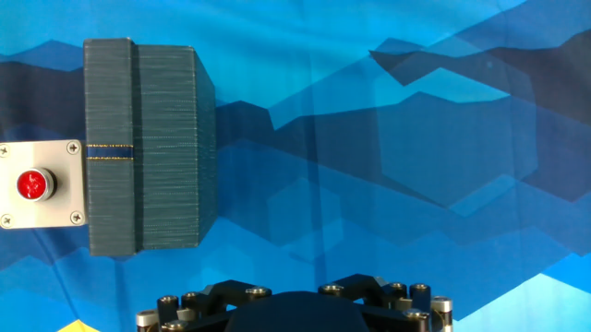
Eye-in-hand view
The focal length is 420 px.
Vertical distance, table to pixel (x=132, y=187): 14.8 cm
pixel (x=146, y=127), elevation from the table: 14.4 cm
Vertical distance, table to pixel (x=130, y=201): 14.8 cm
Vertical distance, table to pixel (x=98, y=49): 14.9 cm
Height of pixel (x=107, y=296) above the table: 0.0 cm
